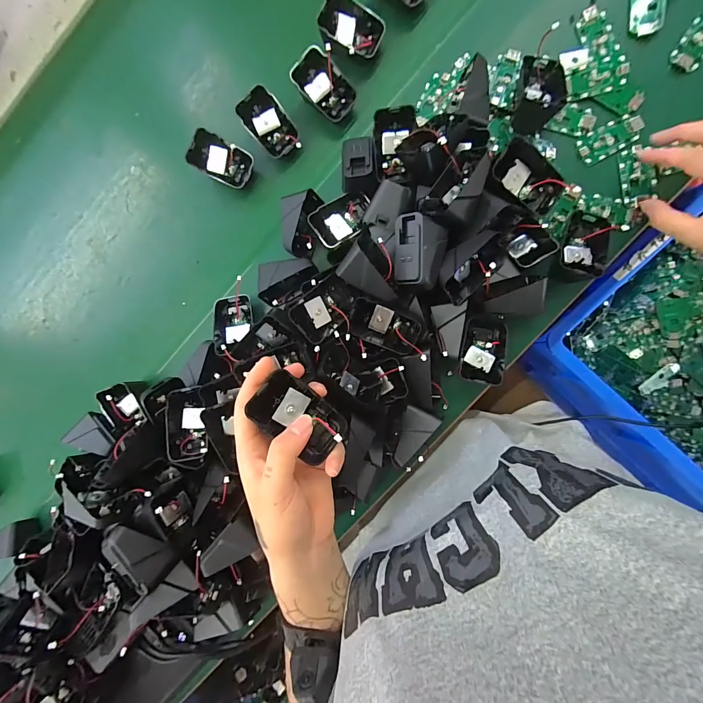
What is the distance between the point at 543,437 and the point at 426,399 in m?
0.185

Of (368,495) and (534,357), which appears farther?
(534,357)

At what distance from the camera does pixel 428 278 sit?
310 mm

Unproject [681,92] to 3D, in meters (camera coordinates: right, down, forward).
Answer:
(0.346, -0.271, 0.355)

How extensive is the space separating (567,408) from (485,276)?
1.299ft

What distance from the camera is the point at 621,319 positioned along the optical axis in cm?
55.2

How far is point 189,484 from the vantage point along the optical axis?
34.6 centimetres

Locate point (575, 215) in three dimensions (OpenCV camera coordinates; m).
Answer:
(0.230, -0.139, 0.348)

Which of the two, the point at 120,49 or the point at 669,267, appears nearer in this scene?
the point at 120,49

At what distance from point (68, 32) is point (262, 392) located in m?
0.578

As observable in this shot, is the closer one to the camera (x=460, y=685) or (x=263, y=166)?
(x=460, y=685)

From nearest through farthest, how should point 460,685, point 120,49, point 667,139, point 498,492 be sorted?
point 460,685 → point 498,492 → point 667,139 → point 120,49

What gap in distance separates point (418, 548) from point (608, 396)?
371mm

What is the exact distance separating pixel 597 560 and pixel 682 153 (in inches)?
14.01

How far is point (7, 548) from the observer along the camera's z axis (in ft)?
1.341

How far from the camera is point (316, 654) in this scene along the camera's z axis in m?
0.247

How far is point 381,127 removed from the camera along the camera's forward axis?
0.354m

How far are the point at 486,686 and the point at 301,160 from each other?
1.571 feet

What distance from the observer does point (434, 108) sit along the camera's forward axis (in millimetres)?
374

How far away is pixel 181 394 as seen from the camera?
346 mm

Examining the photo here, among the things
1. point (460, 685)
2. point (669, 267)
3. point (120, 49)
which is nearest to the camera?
point (460, 685)

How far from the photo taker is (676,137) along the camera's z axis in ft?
1.033

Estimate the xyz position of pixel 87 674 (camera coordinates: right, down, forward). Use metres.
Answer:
(-0.291, 0.356, 0.374)
